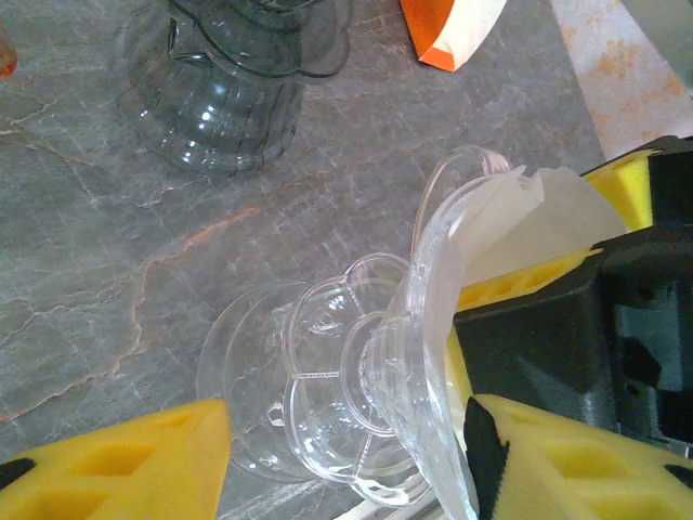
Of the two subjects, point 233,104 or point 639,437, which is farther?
point 233,104

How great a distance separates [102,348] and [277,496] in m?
0.122

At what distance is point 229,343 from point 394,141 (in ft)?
0.705

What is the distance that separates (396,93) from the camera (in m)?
0.371

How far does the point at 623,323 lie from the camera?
0.092 meters

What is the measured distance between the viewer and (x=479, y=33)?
38.3cm

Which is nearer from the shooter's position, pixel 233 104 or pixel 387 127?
pixel 233 104

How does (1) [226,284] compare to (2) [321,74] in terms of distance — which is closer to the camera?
(2) [321,74]

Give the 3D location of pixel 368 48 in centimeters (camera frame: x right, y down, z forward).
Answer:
(2.4, -18.3, 36.5)

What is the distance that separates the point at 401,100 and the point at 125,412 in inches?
12.35

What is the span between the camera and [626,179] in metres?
0.149

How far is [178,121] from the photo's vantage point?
0.703 feet

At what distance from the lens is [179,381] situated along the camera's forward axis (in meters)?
0.220

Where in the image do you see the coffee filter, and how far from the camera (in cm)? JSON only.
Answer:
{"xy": [521, 211], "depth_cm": 10.8}

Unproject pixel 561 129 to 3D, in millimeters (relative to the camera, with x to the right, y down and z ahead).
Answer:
(275, -164, 528)

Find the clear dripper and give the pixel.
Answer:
(326, 390)

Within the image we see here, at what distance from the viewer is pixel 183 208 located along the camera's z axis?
24.3 cm

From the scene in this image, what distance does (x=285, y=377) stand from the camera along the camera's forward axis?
0.828 ft

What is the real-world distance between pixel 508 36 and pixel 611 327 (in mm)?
529
